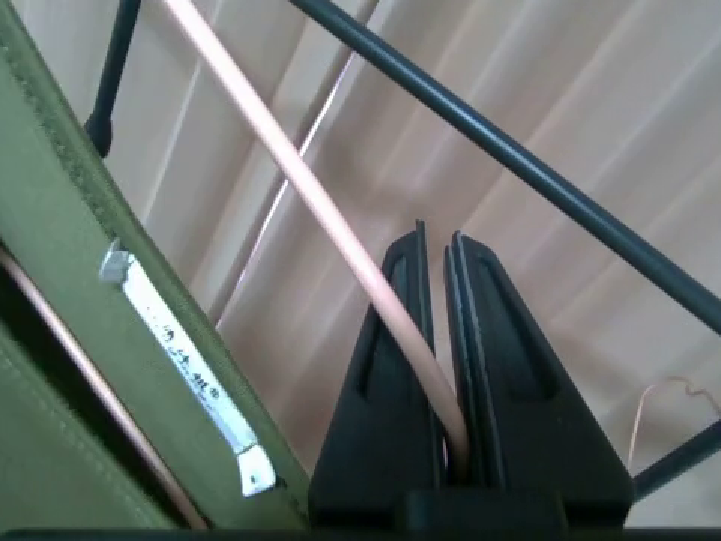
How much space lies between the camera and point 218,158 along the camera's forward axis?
80.7 cm

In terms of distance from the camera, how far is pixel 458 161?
66.1cm

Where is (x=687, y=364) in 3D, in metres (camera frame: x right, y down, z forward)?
(0.491, 0.141, 0.689)

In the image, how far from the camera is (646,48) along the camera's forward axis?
52.3cm

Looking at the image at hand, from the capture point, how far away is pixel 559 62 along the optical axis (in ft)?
1.86

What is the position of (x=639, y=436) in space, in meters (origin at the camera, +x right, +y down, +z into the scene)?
(0.467, 0.279, 0.777)

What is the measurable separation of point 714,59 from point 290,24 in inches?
20.47

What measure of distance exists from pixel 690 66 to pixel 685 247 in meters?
0.23

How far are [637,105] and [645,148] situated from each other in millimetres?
53

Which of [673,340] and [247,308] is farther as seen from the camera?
[247,308]

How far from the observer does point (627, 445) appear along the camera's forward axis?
30.36 inches

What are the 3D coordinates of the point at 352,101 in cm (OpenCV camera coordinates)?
(-1.0, -23.6, 68.2)

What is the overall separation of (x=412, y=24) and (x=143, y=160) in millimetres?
552

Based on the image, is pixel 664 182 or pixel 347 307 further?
pixel 347 307

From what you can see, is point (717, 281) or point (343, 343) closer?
point (717, 281)

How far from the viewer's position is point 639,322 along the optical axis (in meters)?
0.68

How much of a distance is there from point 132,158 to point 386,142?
501 mm

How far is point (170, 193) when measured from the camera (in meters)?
0.89

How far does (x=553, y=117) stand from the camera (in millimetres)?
602

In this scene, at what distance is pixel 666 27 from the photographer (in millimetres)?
507

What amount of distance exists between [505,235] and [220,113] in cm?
47.4
